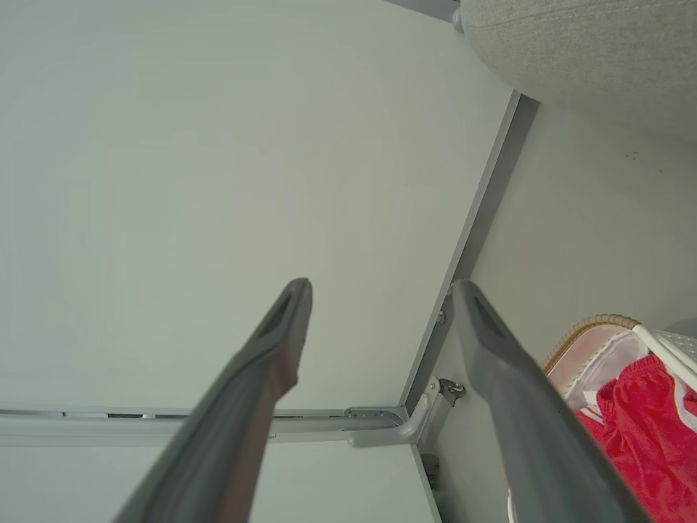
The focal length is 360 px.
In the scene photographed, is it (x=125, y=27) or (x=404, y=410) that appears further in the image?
(x=404, y=410)

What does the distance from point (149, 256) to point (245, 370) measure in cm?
76.7

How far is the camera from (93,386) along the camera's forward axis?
0.871m

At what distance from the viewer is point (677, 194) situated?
0.435 m

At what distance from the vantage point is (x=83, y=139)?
24.71 inches

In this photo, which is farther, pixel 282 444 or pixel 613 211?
pixel 282 444

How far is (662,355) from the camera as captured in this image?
28.1cm

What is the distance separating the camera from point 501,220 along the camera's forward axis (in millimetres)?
815

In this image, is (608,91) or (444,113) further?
(444,113)

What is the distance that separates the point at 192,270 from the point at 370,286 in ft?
1.298

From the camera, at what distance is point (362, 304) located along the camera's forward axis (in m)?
0.887

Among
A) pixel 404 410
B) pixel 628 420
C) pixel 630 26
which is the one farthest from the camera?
pixel 404 410

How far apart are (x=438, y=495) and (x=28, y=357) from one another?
1.086m

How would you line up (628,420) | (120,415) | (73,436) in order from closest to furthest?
(628,420) < (73,436) < (120,415)

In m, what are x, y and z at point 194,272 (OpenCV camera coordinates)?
(-0.325, 0.024, 0.778)

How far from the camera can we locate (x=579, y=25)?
0.225 m

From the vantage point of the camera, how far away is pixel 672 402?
1.036 feet

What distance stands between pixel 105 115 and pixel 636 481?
0.892 metres

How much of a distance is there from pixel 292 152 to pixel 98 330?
0.583m

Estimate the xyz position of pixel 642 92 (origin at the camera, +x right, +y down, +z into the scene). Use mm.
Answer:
(197, -114, 227)

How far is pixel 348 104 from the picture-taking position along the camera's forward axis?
2.213 ft

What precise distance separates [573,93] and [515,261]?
497 millimetres

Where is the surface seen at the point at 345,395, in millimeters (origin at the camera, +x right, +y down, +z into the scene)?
(-7, 396, 1034)
